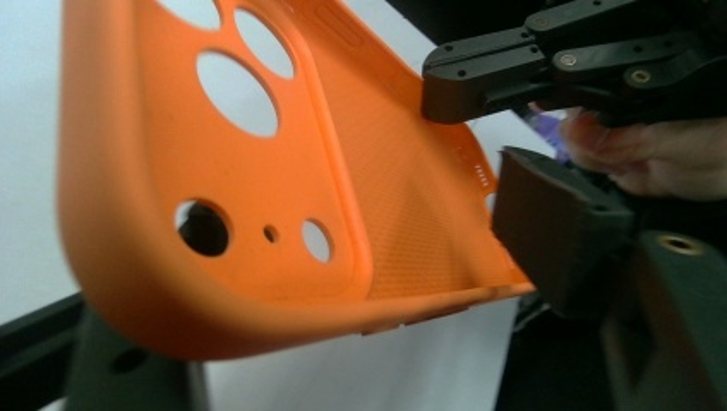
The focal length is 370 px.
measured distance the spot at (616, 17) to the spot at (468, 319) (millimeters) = 201
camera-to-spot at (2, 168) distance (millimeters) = 171
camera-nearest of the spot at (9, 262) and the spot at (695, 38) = spot at (695, 38)
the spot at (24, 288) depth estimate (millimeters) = 154
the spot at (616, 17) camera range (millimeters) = 137
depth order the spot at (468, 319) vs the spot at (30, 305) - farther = spot at (468, 319)
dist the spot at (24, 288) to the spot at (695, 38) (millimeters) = 265
